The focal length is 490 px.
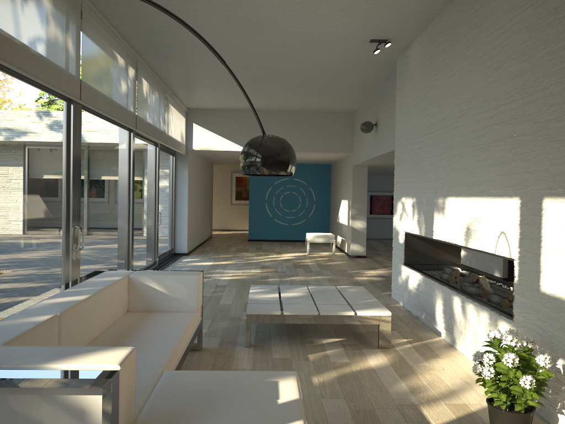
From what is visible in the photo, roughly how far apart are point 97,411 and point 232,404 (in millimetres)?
586

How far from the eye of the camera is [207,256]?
10.1 meters

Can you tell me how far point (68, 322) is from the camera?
102 inches

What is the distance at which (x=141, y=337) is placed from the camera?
305 cm

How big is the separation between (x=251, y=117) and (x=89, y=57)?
570cm

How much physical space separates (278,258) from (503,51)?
23.6 ft

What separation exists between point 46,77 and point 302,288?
3072 millimetres

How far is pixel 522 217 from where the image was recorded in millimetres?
3126

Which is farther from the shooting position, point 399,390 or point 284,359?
point 284,359

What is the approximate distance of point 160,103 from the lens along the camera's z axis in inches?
303

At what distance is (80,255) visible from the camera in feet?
15.3

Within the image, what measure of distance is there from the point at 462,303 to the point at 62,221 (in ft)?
11.3

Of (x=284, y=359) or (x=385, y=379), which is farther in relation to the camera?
(x=284, y=359)

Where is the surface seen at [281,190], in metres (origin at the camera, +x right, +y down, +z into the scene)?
(-0.04, -0.42, 13.66)

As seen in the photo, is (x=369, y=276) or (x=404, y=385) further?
(x=369, y=276)

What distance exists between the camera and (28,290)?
3647mm

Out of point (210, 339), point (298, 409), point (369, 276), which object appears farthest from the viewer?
point (369, 276)

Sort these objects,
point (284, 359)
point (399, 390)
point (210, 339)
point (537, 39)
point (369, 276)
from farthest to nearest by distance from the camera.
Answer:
point (369, 276)
point (210, 339)
point (284, 359)
point (399, 390)
point (537, 39)

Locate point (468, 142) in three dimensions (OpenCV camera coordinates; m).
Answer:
(1.52, -0.52, 3.98)

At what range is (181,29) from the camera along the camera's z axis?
5.29 metres

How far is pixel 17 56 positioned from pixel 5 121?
0.44 m

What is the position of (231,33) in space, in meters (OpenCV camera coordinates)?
(-0.56, -1.89, 5.38)

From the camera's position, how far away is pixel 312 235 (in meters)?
10.8
